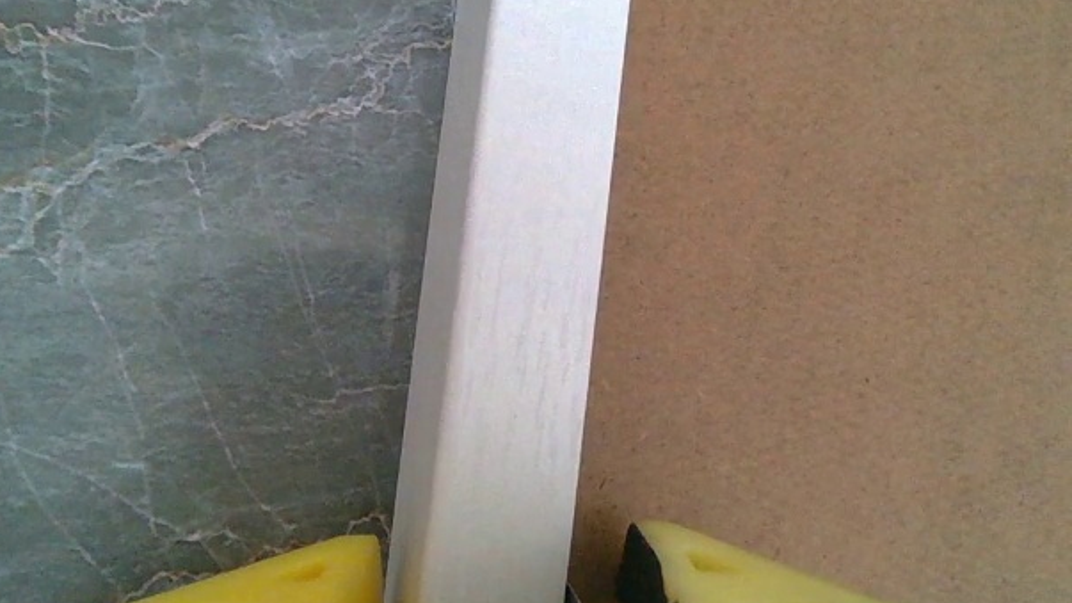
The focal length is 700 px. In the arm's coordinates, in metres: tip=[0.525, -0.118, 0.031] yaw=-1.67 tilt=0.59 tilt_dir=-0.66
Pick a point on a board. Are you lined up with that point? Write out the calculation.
Board: at (824, 235)
Where the gripper would land: (503, 566)
Error right in the image ~ 0.058 m
Error up in the image ~ 0.047 m
Image right, in the arm's axes = (cos(yaw), sin(yaw)) = (cos(-1.67), sin(-1.67)) = (-0.099, -0.995)
Image up, in the arm's axes = (-sin(yaw), cos(yaw)) = (0.995, -0.099)
Move = error right * image right + error up * image up = 0.058 * (-0.099, -0.995) + 0.047 * (0.995, -0.099) = (0.041, -0.062) m
Target = tip + move = (0.525, -0.118) + (0.041, -0.062) = (0.566, -0.180) m
Distance to move = sqrt(0.041**2 + (-0.062)**2) = 0.074 m
Lined up (within 0.02 m)? 0.074 >= 0.02, so no
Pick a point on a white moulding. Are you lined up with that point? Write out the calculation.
White moulding: at (512, 289)
Where the gripper would land: (503, 566)
Error right in the image ~ -0.003 m
Error up in the image ~ 0.037 m
Image right, in the arm's axes = (cos(yaw), sin(yaw)) = (cos(-1.67), sin(-1.67)) = (-0.099, -0.995)
Image up, in the arm's axes = (-sin(yaw), cos(yaw)) = (0.995, -0.099)
Move = error right * image right + error up * image up = -0.003 * (-0.099, -0.995) + 0.037 * (0.995, -0.099) = (0.037, -0.001) m
Target = tip + move = (0.525, -0.118) + (0.037, -0.001) = (0.562, -0.119) m
Distance to move = sqrt(0.037**2 + (-0.001)**2) = 0.037 m
Lined up (within 0.02 m)? 0.037 >= 0.02, so no
